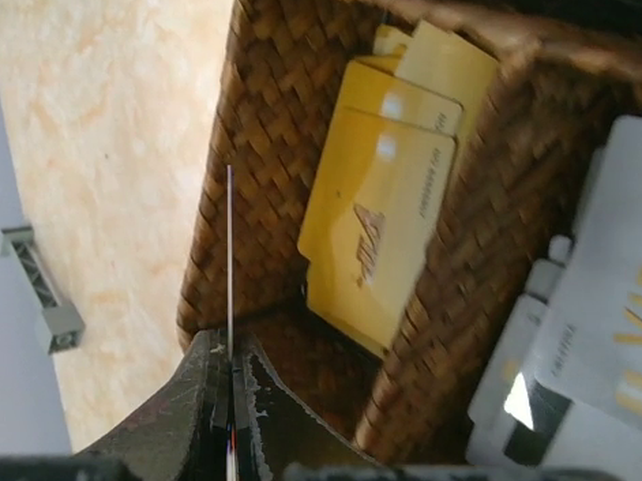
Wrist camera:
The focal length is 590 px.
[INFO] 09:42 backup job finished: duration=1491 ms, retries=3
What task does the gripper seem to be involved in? It seems to be picking up or sorting items in a divided container.
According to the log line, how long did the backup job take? 1491 ms
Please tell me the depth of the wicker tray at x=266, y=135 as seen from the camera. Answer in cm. ~22.6 centimeters
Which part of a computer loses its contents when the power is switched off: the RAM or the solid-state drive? The RAM loses its contents when the power is switched off.
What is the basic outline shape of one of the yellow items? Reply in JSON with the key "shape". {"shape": "rectangle"}
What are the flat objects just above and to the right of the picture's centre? They are a stack of yellow cards.
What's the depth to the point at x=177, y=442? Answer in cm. ~7.7 centimeters
